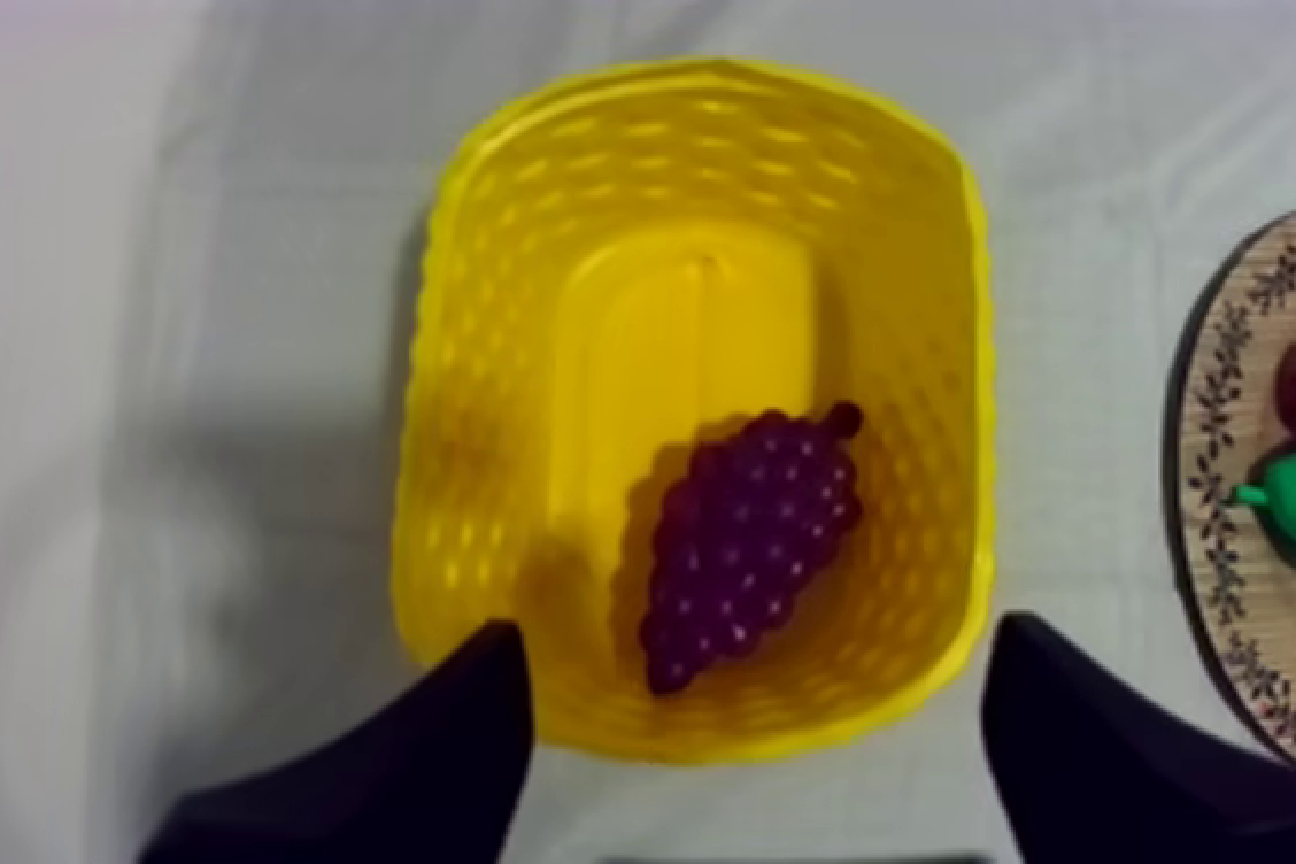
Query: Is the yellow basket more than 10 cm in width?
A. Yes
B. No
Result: A
